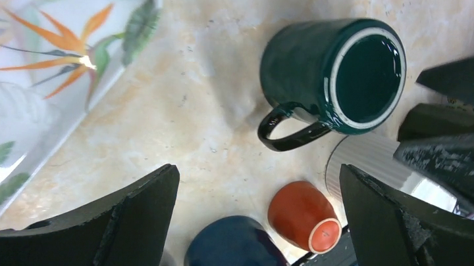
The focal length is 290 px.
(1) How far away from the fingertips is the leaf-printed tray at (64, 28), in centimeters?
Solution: Approximately 15.7 cm.
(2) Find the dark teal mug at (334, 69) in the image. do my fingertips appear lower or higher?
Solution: The fingertips are lower in the image.
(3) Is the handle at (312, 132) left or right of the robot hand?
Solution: Confirmed: right.
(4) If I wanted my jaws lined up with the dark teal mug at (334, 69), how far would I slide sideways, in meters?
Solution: For the dark teal mug at (334, 69): 0.048 m to the right.
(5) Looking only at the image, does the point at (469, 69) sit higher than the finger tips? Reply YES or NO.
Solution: YES.
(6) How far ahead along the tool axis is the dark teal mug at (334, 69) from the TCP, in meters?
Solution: It's 0.068 m.
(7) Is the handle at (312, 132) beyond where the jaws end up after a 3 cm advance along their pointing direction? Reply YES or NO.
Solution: YES
